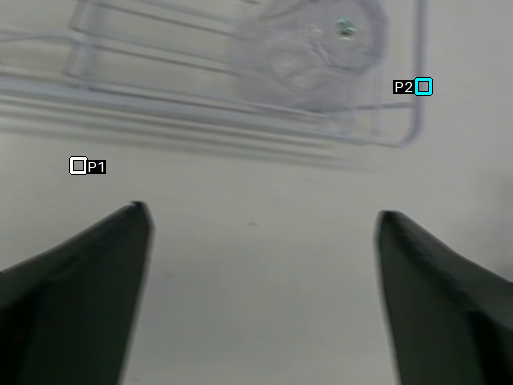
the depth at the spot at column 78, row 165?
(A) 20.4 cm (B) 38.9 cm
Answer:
B
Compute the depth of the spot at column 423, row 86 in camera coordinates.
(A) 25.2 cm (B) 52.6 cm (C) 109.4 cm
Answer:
B
